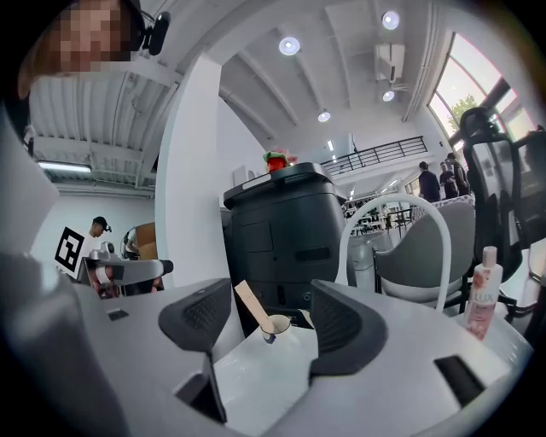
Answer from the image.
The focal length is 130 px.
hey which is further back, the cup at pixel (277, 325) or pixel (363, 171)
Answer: Pixel (363, 171)
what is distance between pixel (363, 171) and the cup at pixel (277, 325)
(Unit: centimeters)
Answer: 591.8 cm
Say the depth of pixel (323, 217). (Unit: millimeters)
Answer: 443 mm
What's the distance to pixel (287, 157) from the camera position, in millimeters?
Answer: 492 mm
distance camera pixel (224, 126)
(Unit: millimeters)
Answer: 2075 mm
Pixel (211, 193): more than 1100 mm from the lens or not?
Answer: No
